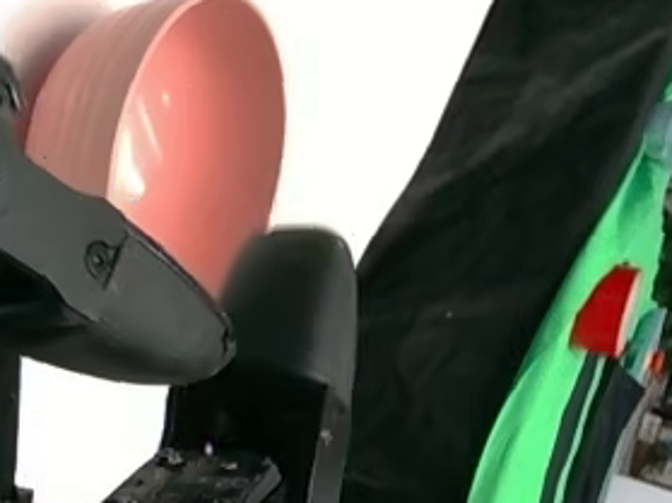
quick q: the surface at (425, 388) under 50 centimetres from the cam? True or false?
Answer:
False
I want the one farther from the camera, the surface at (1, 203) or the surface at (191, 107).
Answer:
surface at (191, 107)
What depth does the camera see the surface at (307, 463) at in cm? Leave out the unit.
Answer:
13.3
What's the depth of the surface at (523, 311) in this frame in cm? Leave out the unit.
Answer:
91.6
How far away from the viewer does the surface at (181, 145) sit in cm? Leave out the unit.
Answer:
38.1
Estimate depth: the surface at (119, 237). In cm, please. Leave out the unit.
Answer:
10.4
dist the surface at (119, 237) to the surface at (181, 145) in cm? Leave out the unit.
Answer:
28.2
